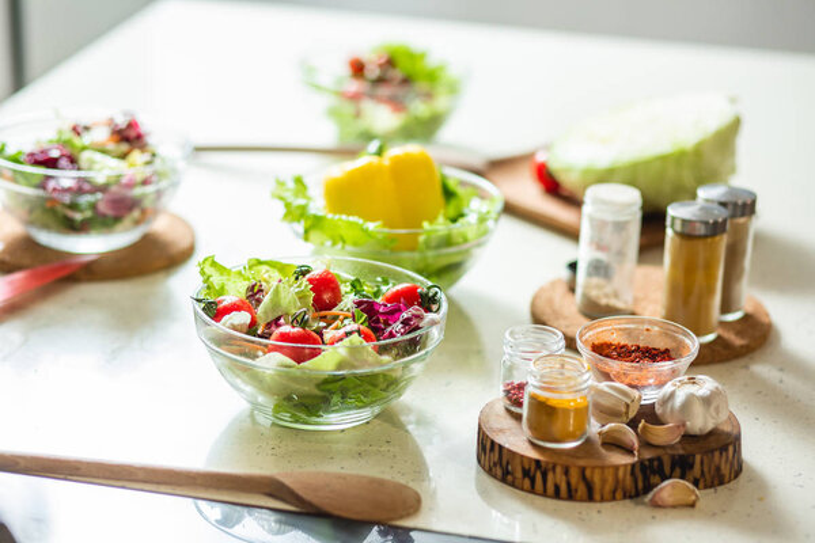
**Need depth of the clear glass bowl at (x=321, y=387) from the camera.
(a) 118.2 cm
(b) 174.5 cm**
a

**Tell me the width of the spice jar with metal lid at (x=694, y=266) in the real world.
(a) 9.6 cm
(b) 4.5 cm
(c) 43.3 cm
(d) 20.4 cm**
b

**need width of the clear glass bowl at (x=321, y=387)
(a) 8.7 cm
(b) 15.2 cm**
b

**How far does the spice jar with metal lid at (x=694, y=266) lie from the point of view of this shot?
(a) 69.9 cm
(b) 258.3 cm
(c) 134.4 cm
(d) 36.4 cm**
c

**Longest side of the round wood slice at (x=605, y=462) — how long?
(a) 28.6 cm
(b) 17.7 cm
(c) 11.0 cm
(d) 46.2 cm**
b

